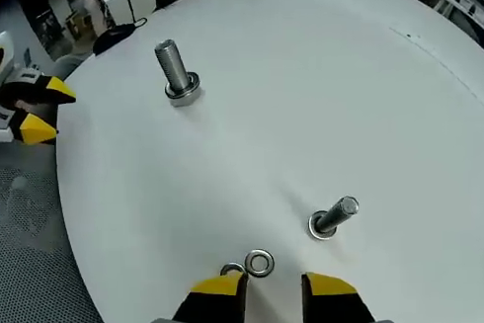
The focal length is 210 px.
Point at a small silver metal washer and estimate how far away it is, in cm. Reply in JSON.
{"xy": [255, 254], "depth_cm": 13.7}
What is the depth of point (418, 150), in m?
0.16
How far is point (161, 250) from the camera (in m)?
0.14
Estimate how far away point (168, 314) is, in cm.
12.2
